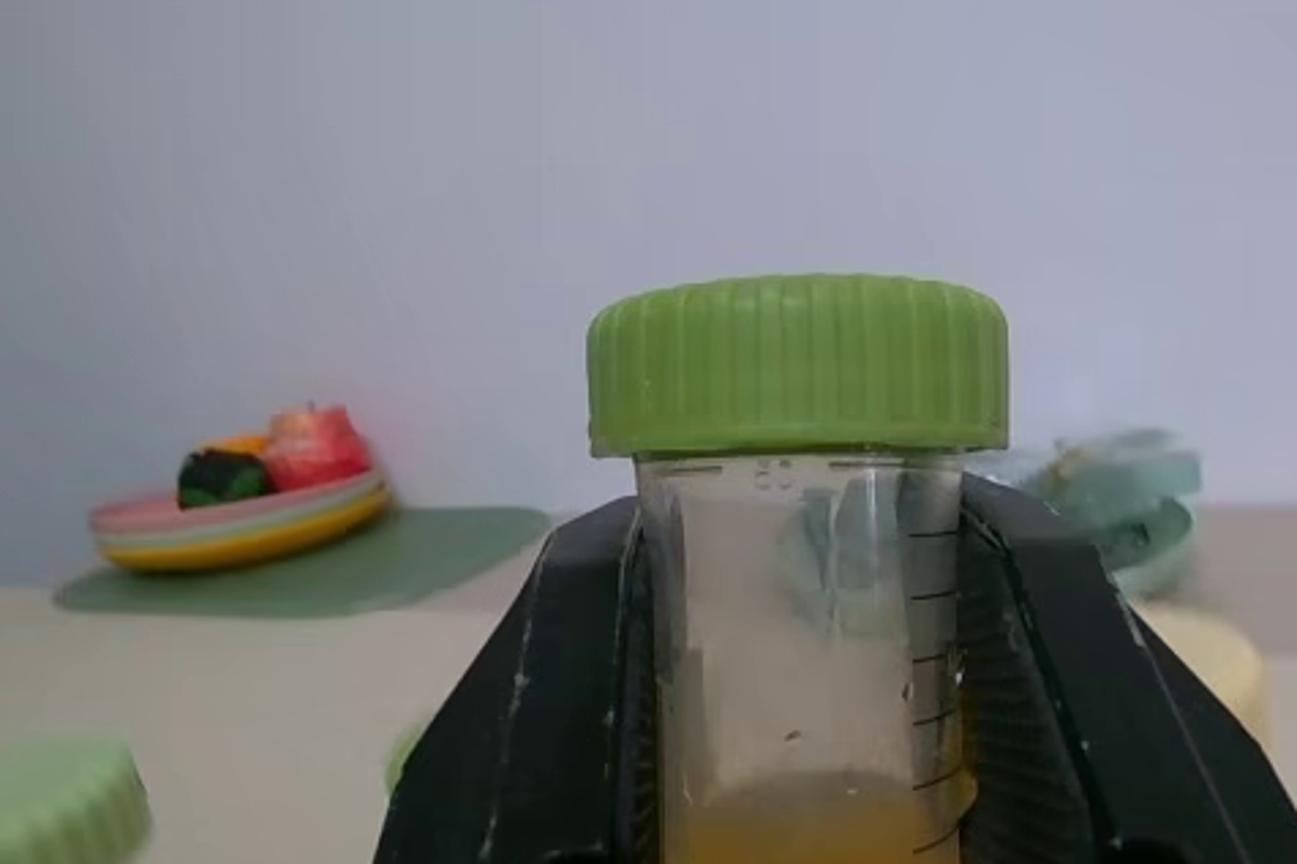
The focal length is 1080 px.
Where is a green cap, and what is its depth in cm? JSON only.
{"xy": [758, 363], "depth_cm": 7.8}
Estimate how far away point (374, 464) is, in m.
0.81
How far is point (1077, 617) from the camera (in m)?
0.07
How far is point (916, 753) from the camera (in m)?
0.08
